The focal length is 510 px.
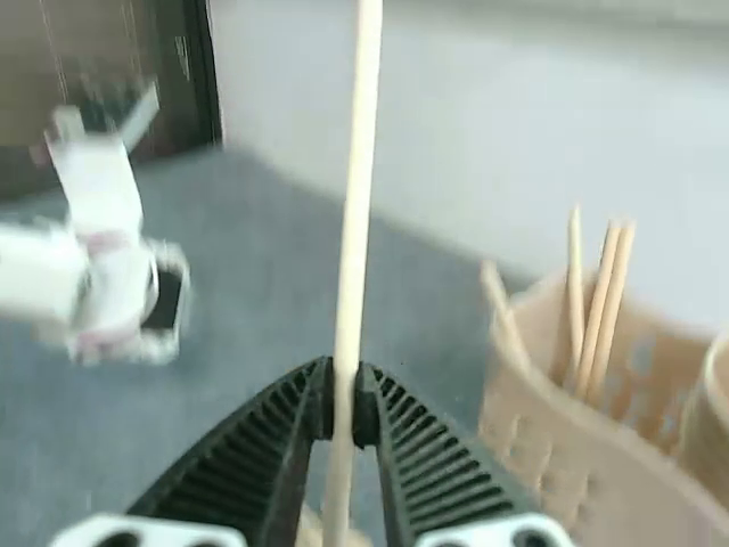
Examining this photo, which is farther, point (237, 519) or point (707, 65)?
point (707, 65)

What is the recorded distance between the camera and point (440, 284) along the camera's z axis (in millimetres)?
501

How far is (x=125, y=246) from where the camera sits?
9.02 inches

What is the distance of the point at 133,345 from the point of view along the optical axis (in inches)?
8.91

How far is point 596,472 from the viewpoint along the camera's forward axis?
174 millimetres

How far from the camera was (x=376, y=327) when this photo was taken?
17.42 inches

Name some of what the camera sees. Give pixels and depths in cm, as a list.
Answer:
- chopstick (362, 171): 12.1 cm

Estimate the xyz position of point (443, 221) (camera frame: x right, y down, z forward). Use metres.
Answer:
(0.070, -0.055, 0.542)

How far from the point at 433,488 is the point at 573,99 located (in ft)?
1.305

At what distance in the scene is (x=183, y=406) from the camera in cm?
36.0

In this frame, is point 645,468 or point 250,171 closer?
point 645,468

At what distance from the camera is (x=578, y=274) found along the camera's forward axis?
0.722ft

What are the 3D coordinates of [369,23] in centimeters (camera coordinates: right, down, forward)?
(-0.2, -5.6, 11.5)

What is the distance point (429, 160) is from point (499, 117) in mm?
88

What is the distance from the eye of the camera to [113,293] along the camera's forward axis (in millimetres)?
218

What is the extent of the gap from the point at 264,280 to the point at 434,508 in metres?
0.425

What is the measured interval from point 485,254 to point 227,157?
0.411 meters

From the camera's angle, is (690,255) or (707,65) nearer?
(707,65)
